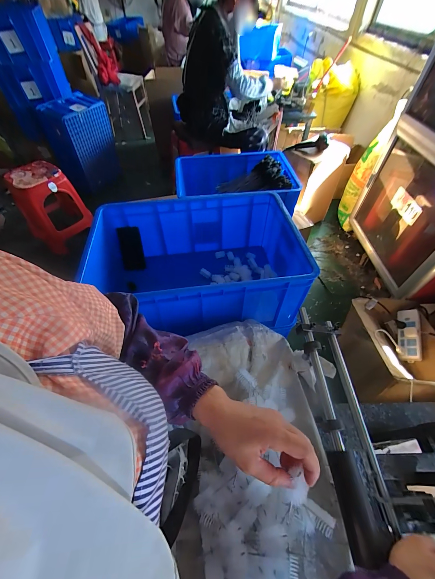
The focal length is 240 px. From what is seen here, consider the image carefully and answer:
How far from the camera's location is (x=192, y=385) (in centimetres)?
31.5

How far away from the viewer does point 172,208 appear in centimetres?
85.5

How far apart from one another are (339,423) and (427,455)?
0.748 feet

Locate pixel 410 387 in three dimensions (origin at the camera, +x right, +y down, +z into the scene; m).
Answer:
(0.684, 0.349, 0.859)

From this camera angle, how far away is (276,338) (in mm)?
632

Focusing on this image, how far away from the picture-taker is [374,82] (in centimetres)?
198.4

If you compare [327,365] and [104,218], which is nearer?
[327,365]

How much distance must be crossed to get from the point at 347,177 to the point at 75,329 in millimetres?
2265

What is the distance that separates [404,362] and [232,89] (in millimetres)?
1774

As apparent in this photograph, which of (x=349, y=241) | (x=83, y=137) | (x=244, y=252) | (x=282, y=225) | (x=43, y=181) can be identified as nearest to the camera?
(x=282, y=225)

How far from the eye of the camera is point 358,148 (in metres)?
2.257

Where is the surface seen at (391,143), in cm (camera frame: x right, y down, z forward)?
(91.1, -76.3, 127.1)

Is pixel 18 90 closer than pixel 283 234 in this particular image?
No

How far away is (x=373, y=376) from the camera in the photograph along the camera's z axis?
95.3cm

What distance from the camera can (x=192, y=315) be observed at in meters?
0.656

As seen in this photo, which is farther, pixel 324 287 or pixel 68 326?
pixel 324 287

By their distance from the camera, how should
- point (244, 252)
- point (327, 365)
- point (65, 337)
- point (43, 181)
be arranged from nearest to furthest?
1. point (65, 337)
2. point (327, 365)
3. point (244, 252)
4. point (43, 181)

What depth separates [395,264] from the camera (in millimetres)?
1278

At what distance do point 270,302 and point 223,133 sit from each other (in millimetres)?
1337

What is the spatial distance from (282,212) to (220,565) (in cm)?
82.5

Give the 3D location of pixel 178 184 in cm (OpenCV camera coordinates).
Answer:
(-19.6, -52.2, 120.3)

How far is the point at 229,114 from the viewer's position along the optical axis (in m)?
1.617

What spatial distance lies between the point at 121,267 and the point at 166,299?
45.1cm
